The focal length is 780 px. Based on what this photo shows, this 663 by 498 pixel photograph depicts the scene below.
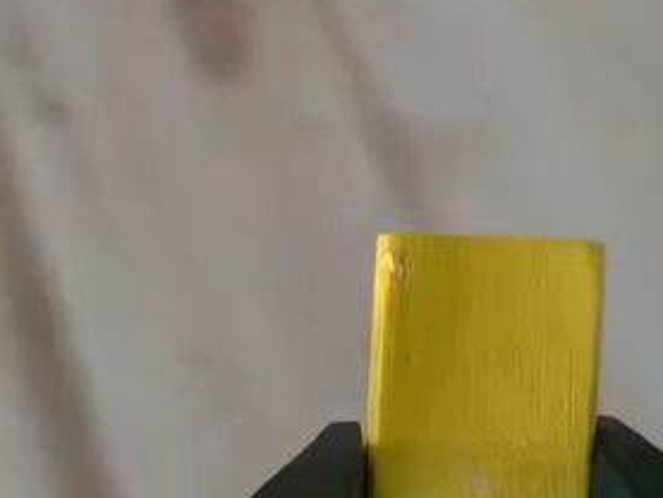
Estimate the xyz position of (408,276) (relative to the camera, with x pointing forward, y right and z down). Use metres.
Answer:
(0.093, 0.009, 0.003)

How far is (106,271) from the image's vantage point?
198 millimetres

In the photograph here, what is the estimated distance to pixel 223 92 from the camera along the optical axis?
0.202 m

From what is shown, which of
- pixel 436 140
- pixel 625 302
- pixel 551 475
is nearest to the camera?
pixel 551 475

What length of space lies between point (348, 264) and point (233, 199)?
34 mm

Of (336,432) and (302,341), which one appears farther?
(302,341)

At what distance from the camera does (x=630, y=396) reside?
159 millimetres

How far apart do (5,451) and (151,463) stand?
0.039m

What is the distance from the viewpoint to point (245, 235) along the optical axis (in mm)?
191

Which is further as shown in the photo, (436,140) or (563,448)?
(436,140)

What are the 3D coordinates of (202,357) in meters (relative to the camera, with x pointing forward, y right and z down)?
(0.186, -0.030, 0.026)

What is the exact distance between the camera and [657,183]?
16.9 cm

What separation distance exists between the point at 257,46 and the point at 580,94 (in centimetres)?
8.1

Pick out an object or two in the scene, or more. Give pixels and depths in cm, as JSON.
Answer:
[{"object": "smooth yellow bar", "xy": [482, 477], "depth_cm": 8.8}]

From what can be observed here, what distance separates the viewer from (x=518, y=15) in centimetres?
18.7

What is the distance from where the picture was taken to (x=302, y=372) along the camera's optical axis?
179mm

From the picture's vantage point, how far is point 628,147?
0.565 feet

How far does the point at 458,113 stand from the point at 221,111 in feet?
0.195
